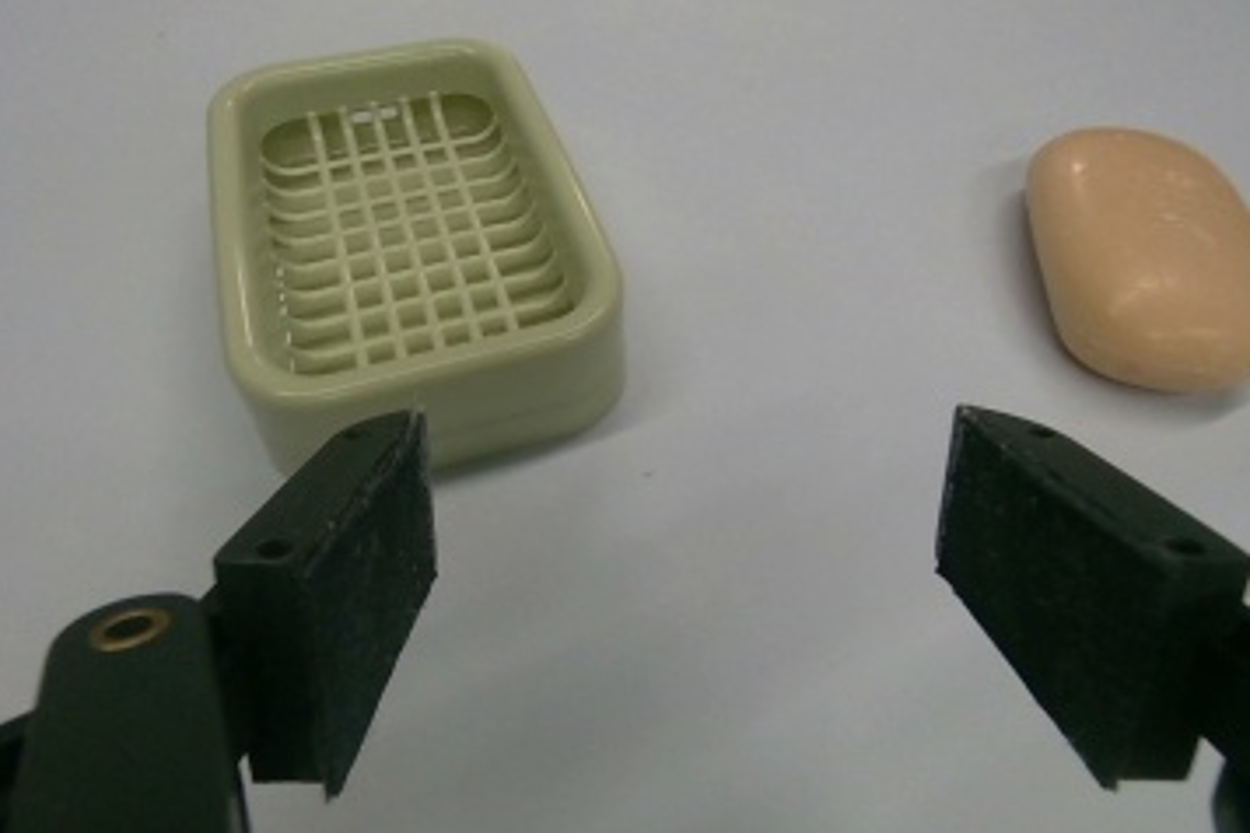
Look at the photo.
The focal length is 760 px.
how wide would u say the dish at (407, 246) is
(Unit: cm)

Approximately 8.4 centimetres.

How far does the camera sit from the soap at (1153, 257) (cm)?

Approximately 18.7 centimetres.

